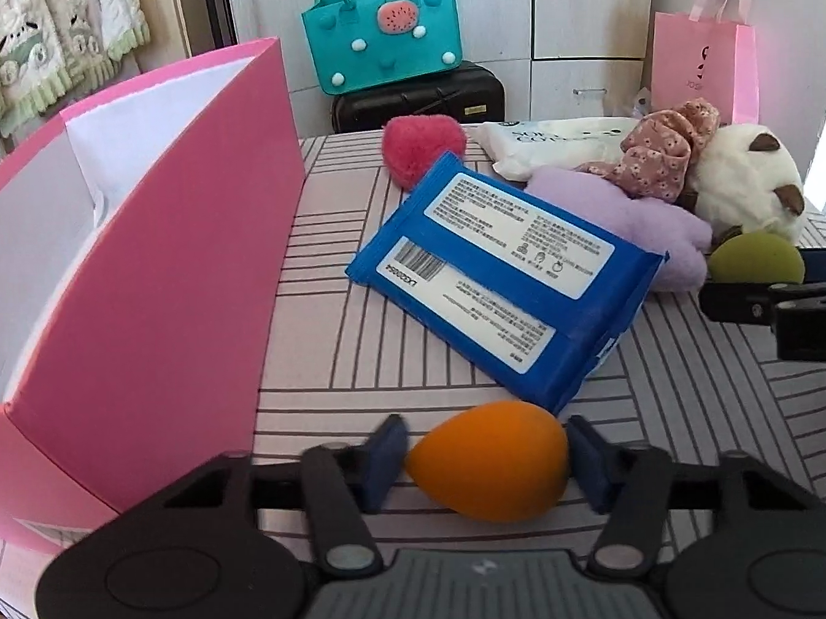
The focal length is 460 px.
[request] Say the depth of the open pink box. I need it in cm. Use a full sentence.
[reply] The camera depth at the open pink box is 9.8 cm.
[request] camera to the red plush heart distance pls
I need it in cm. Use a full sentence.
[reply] From where the picture was taken, the red plush heart is about 27.4 cm away.
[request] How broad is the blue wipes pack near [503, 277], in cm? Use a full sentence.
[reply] Edge to edge, the blue wipes pack near [503, 277] spans 8.0 cm.
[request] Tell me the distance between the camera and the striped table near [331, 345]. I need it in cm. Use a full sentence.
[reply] The estimated depth of the striped table from the camera is 20.0 cm.
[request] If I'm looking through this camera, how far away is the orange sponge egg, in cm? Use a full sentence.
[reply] The camera sees the orange sponge egg at a depth of 12.4 cm.
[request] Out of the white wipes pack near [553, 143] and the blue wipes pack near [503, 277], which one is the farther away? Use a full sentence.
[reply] In terms of distance to the camera, between the white wipes pack near [553, 143] and the blue wipes pack near [503, 277] the larger belongs to the white wipes pack.
